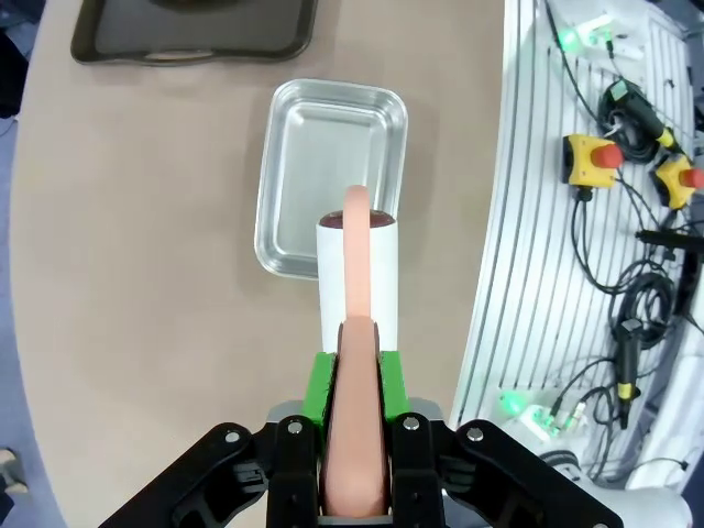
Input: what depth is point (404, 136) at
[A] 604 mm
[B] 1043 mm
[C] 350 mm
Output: C
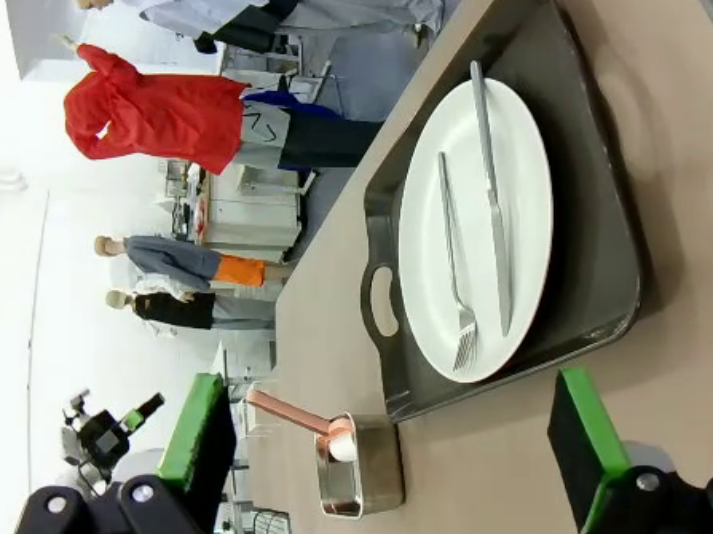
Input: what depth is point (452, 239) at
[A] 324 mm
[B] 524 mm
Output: B
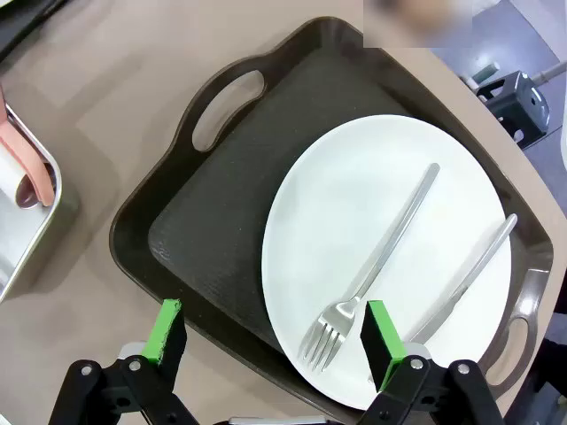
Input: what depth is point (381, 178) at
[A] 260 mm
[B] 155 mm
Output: A
